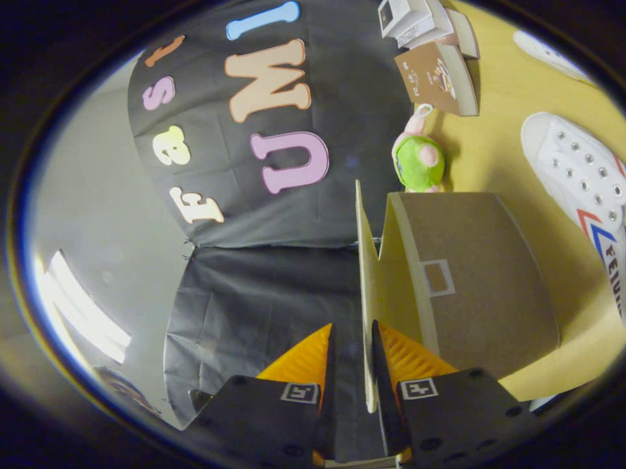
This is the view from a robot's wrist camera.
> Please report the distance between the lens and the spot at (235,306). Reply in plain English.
It's 97.9 cm away.
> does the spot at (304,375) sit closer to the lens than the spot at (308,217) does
Yes.
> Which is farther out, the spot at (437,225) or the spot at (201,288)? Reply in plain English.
The spot at (201,288), I'd say.
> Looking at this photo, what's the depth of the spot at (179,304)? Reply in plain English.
Looks like 106.2 cm.
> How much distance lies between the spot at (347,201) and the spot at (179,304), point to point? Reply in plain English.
Somewhere around 119.1 cm.
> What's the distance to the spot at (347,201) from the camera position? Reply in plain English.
Estimated at 94.3 cm.
